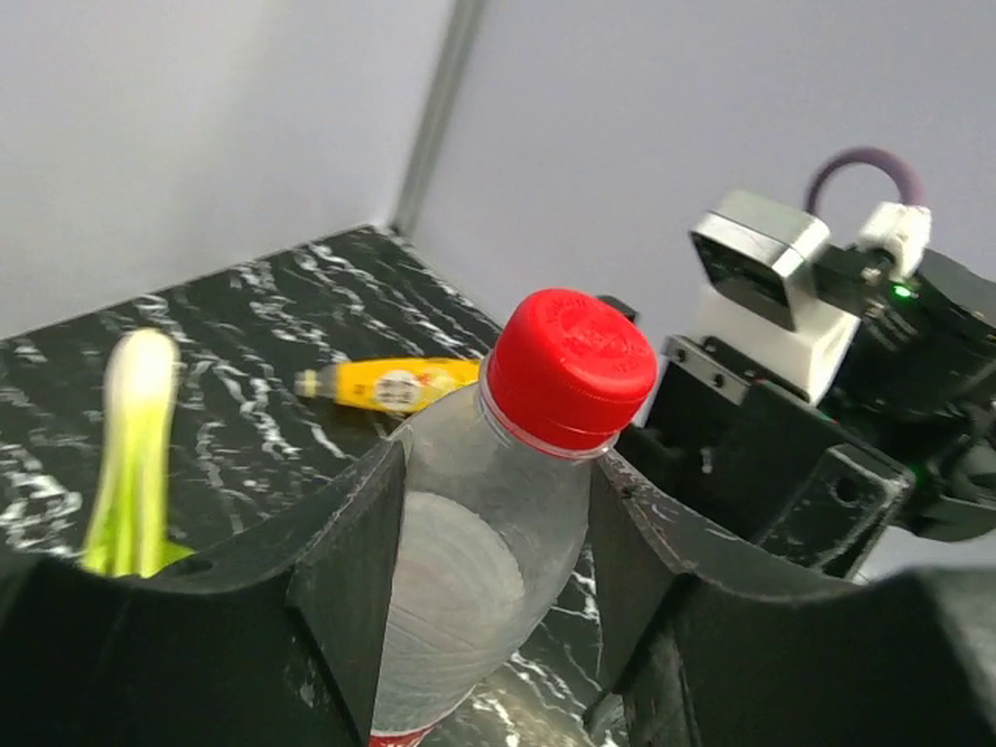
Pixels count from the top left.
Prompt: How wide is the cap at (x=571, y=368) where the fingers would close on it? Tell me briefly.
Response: Width-wise, the cap at (x=571, y=368) comes in at 0.03 metres.

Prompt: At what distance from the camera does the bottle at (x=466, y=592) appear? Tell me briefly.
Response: The estimated depth of the bottle at (x=466, y=592) from the camera is 0.14 metres.

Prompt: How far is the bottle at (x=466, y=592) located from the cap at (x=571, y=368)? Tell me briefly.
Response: Between the bottle at (x=466, y=592) and the cap at (x=571, y=368), the distance is 0.06 metres.

